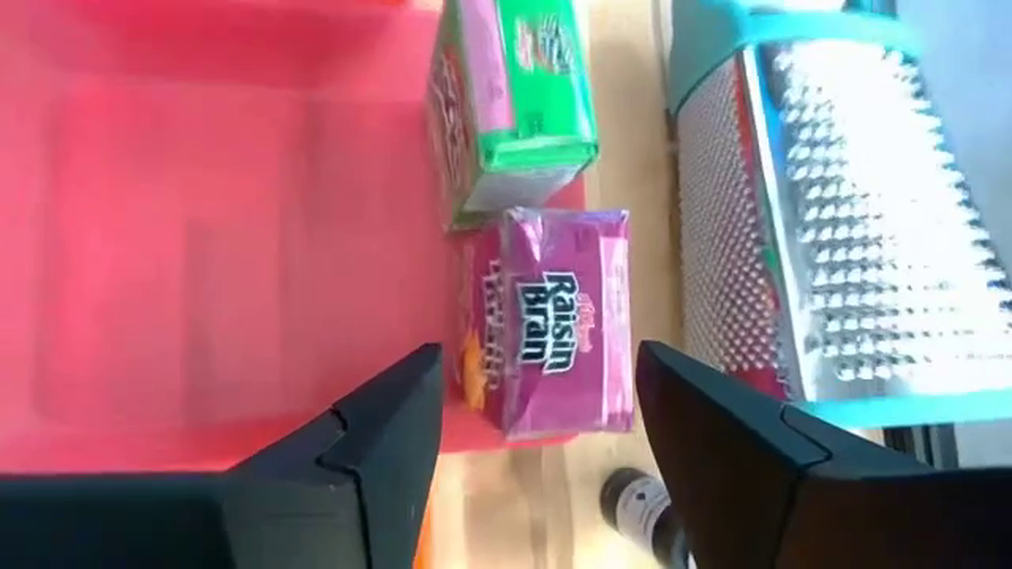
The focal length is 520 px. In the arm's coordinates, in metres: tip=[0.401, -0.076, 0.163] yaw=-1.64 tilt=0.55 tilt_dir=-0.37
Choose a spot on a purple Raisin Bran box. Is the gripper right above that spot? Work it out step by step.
Purple Raisin Bran box: at (552, 318)
Going straight down, the gripper lands at: (510, 367)
Gap right in the image ≈ 0.012 m
Gap up in the image ≈ 0.015 m
Image right, in the arm's axes = (cos(yaw), sin(yaw)) = (cos(-1.64), sin(-1.64)) = (-0.069, -0.998)
Image up, in the arm's axes = (-sin(yaw), cos(yaw)) = (0.998, -0.069)
Move = gap right · image right + gap up · image up = 0.012 · (-0.069, -0.998) + 0.015 · (0.998, -0.069) = (0.014, -0.013) m
Target = tip + move = (0.401, -0.076) + (0.014, -0.013) = (0.415, -0.089) m
Distance to move = √(0.014² + (-0.013)²) = 0.019 m
Lined up (within 0.02 m)? 0.019 < 0.02, so yes
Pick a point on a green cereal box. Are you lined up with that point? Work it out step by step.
Green cereal box: at (514, 101)
Going straight down, the gripper lands at: (510, 367)
Gap right in the image ≈ -0.001 m
Gap up in the image ≈ 0.082 m
Image right, in the arm's axes = (cos(yaw), sin(yaw)) = (cos(-1.64), sin(-1.64)) = (-0.069, -0.998)
Image up, in the arm's axes = (-sin(yaw), cos(yaw)) = (0.998, -0.069)
Move = gap right · image right + gap up · image up = -0.001 · (-0.069, -0.998) + 0.082 · (0.998, -0.069) = (0.082, -0.005) m
Target = tip + move = (0.401, -0.076) + (0.082, -0.005) = (0.483, -0.081) m
Distance to move = √(0.082² + (-0.005)²) = 0.082 m
Lined up (within 0.02 m)? 0.082 ≥ 0.02, so no
